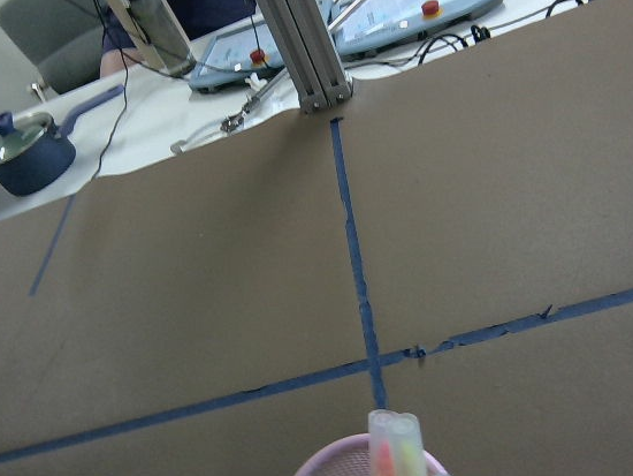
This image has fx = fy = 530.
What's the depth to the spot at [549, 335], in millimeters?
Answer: 363 mm, roughly.
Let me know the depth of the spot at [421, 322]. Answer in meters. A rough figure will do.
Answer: Roughly 0.40 m from the viewpoint.
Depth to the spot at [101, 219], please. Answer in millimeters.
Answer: It's roughly 647 mm from the lens.
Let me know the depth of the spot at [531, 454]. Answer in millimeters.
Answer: About 322 mm.
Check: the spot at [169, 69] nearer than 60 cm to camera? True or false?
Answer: False.
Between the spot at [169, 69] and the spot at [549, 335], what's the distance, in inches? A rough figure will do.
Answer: Looks like 34 in.
